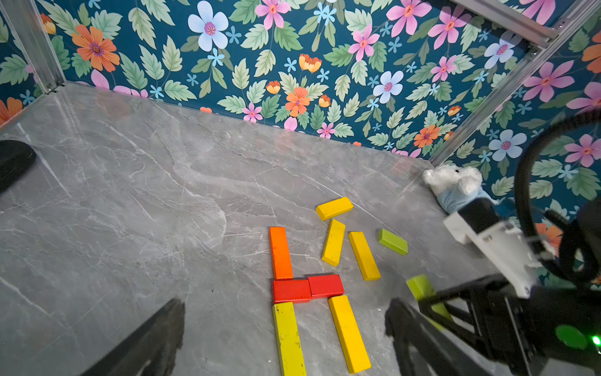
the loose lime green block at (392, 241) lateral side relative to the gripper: right
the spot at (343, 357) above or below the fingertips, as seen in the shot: below
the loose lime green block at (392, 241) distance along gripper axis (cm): 30
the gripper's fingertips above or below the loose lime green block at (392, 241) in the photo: below
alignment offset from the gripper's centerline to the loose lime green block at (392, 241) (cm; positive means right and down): [22, 21]
